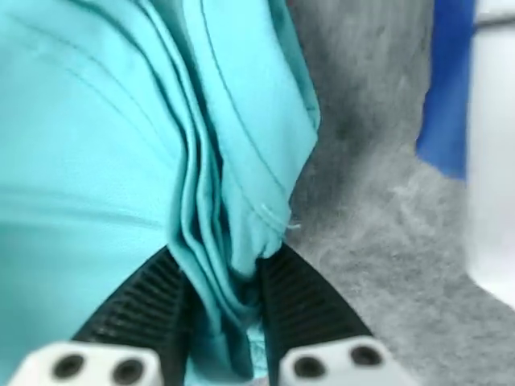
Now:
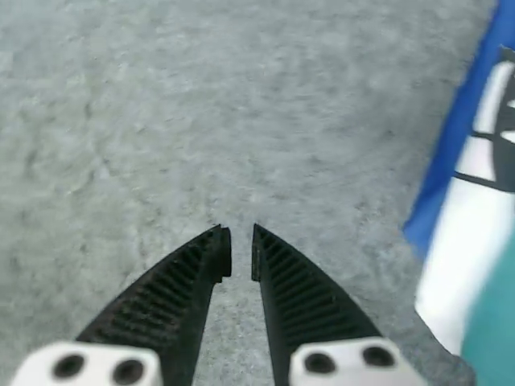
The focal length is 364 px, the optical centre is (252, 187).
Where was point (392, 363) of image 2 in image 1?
on the gripper
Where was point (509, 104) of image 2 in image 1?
out of view
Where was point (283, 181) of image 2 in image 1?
hidden
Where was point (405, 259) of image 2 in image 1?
[437, 186]
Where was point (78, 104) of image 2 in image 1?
out of view
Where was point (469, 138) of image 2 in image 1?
out of view
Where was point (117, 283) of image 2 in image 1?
hidden
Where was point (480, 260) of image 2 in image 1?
out of view
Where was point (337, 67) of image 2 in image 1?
out of view
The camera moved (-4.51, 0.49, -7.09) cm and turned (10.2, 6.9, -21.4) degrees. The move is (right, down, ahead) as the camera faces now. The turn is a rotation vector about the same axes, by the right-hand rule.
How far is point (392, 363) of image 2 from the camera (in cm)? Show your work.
In image 1: it moves with the camera, so can't triangulate
Estimated depth ≈ 7.5 cm
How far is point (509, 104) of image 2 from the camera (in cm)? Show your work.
In image 1: out of view, so can't triangulate
Estimated depth ≈ 15.6 cm
